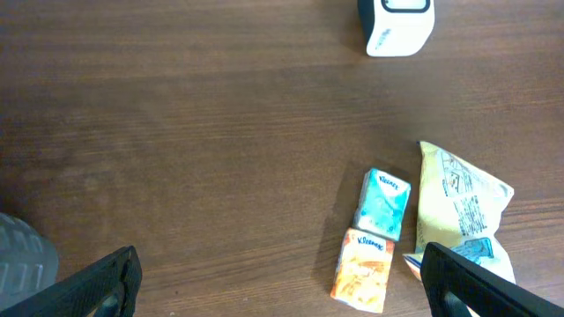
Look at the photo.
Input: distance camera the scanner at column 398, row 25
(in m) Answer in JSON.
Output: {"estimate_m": 0.39}
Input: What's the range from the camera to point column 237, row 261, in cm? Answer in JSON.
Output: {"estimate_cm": 32}
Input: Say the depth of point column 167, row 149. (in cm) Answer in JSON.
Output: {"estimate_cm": 36}
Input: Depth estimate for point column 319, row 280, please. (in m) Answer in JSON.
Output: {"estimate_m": 0.32}
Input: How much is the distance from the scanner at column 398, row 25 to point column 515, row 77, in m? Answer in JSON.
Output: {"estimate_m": 0.24}
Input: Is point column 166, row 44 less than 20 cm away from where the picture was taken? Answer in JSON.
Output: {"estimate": false}
